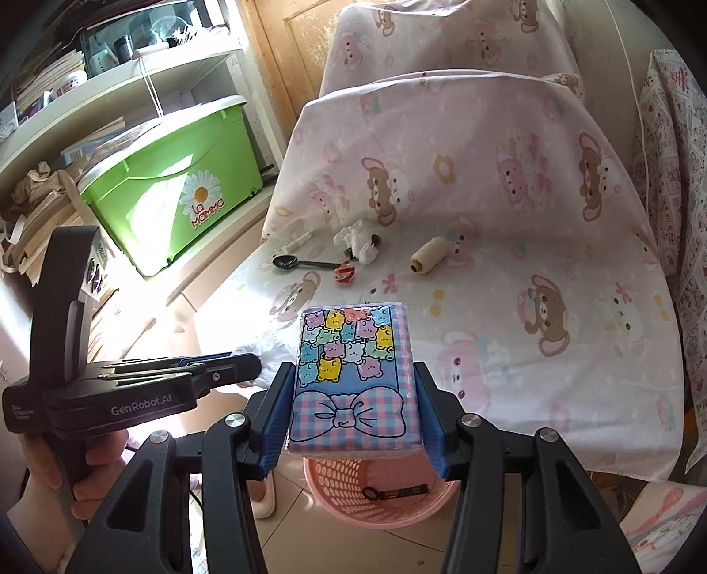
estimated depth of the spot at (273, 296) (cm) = 32.7
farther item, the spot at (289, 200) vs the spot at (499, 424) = spot at (289, 200)
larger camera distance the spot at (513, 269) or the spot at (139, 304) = spot at (139, 304)
